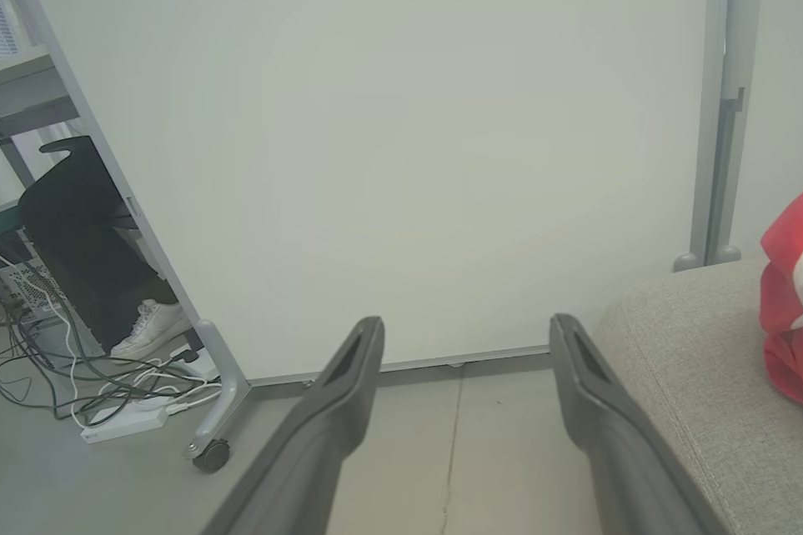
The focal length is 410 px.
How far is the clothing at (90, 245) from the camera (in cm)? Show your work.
Actual size ≈ 50.0 cm
Edges: (50, 171), (132, 323)
Size in the image = √((132 − 50)² + (323 − 171)²) = 173 px
Depth = focal length × actual size ÷ size in the image = 410 × 50.0 ÷ 173 = 118.5 cm
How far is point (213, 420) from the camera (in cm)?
83.2
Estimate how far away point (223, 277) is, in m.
0.802
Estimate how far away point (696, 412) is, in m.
0.308
